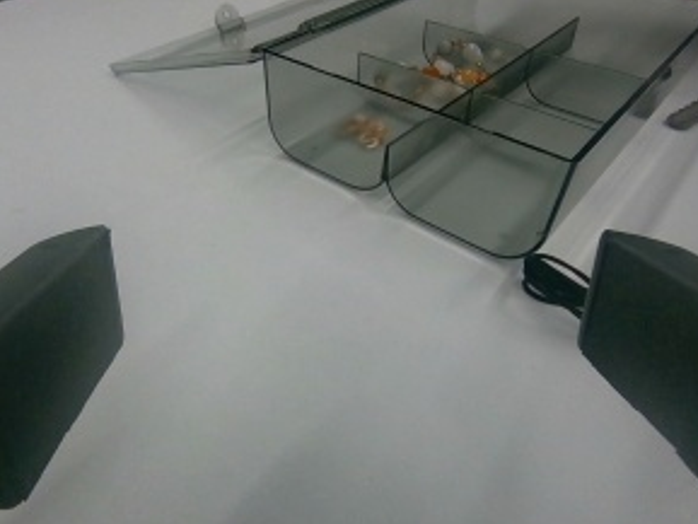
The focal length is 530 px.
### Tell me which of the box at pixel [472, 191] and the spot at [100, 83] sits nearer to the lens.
box at pixel [472, 191]

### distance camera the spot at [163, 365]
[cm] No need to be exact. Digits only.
15

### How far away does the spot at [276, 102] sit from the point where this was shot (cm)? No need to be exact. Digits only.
21

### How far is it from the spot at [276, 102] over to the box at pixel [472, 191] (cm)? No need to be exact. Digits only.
9

